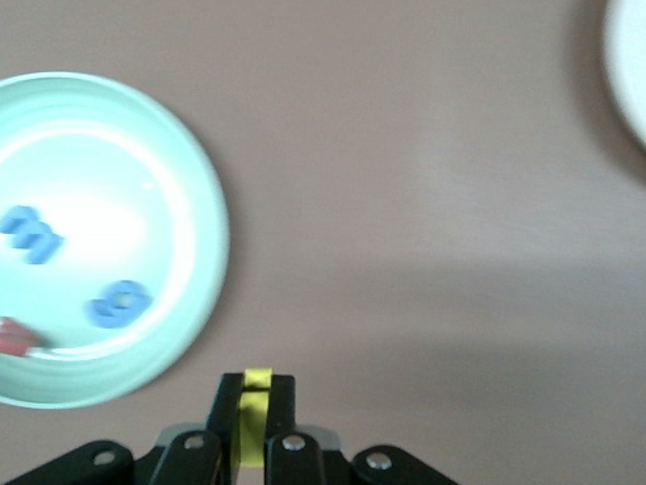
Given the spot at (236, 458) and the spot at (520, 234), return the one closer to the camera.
spot at (236, 458)

